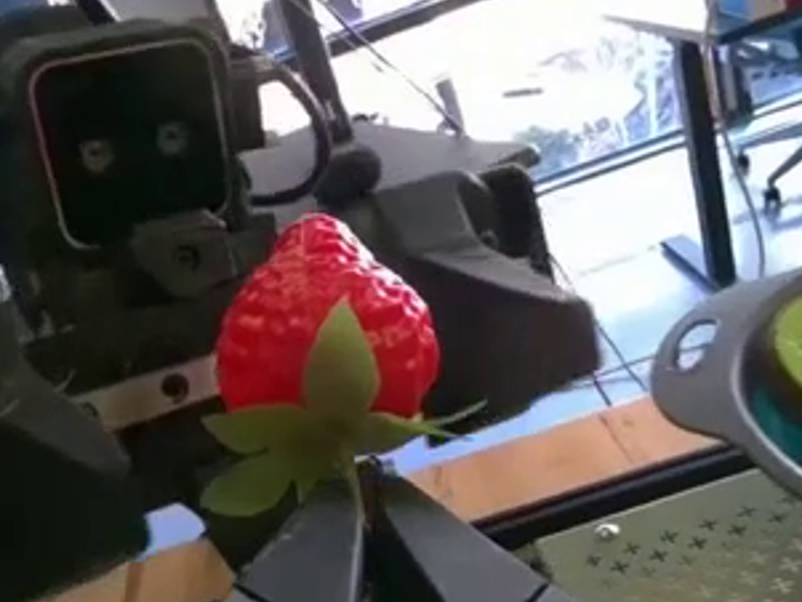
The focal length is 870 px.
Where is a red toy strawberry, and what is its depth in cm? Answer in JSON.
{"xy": [323, 347], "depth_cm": 10.3}
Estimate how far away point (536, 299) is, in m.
0.143
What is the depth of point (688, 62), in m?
2.144
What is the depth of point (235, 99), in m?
0.214
